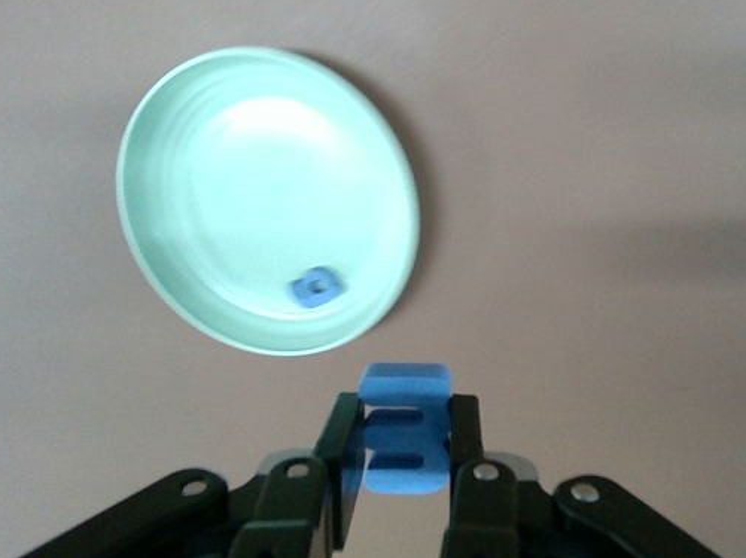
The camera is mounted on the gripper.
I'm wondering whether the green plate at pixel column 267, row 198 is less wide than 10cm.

nope

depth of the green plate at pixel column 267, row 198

38.1cm

